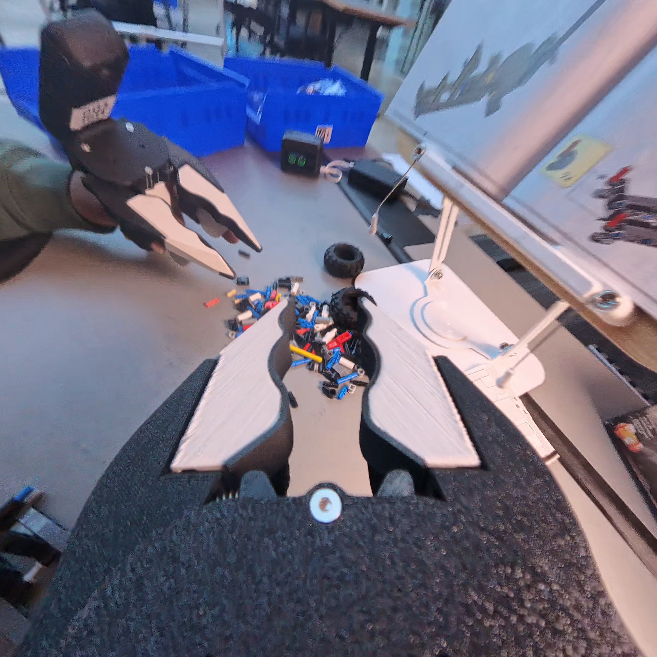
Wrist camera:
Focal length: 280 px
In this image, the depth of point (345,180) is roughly 55.7 centimetres.
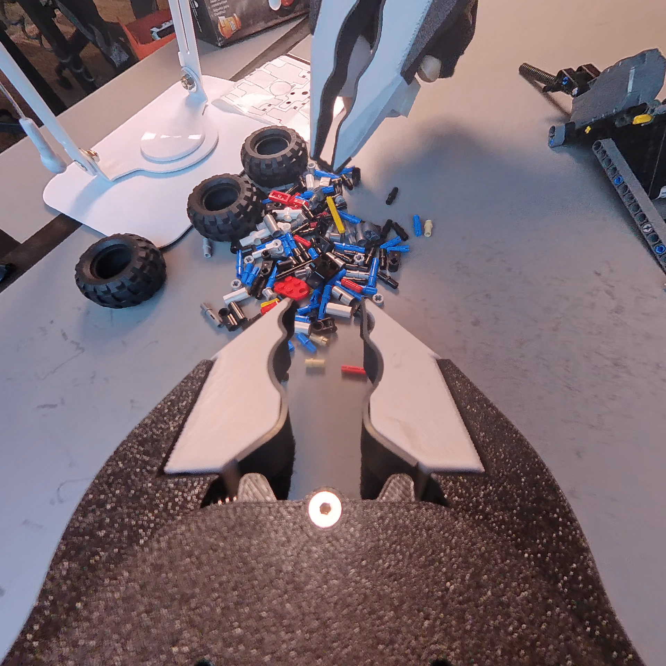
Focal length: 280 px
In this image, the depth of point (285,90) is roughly 29.6 centimetres.
